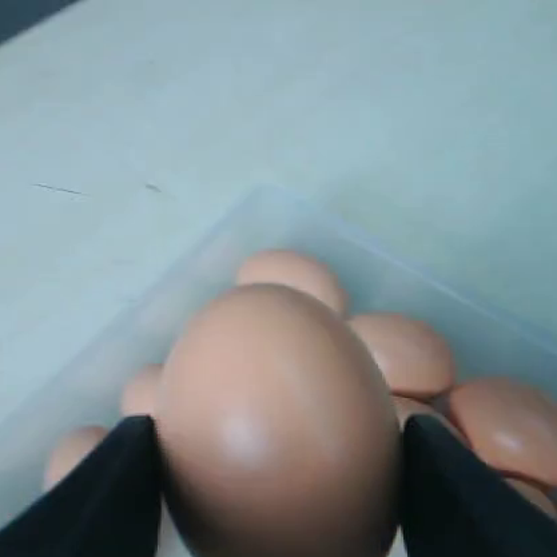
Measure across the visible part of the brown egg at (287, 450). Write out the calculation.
Real span ≈ 3.8 cm
Edges: (168, 470), (398, 433)
Apparent span = √((398 - 168)² + (470 - 433)²) = 233 px
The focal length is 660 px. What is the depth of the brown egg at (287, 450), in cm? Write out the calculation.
Depth = focal length × real span / apparent span = 660 × 3.8 / 233 = 10.8 cm
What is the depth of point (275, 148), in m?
0.431
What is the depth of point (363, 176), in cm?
41.6
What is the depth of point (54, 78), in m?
0.474
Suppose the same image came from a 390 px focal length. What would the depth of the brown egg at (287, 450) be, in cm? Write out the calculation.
Depth = focal length × real span / apparent span = 390 × 3.8 / 233 = 6.4 cm
